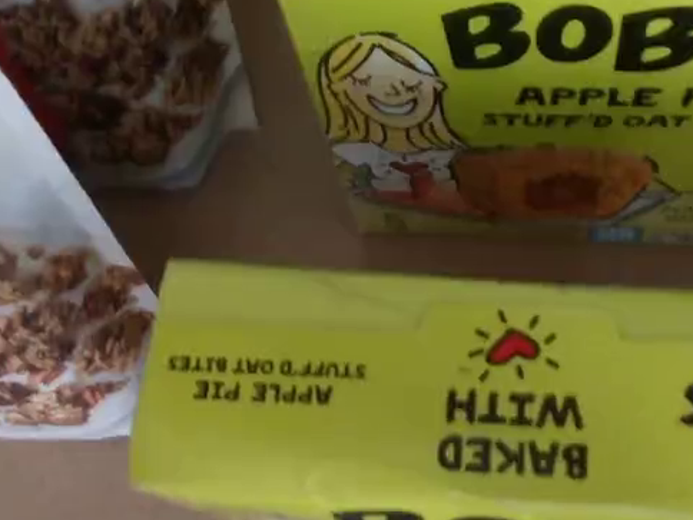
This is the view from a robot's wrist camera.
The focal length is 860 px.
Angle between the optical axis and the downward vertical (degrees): 22
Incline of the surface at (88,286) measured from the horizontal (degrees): 89
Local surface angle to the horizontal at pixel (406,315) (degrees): 4
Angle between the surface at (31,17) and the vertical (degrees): 11
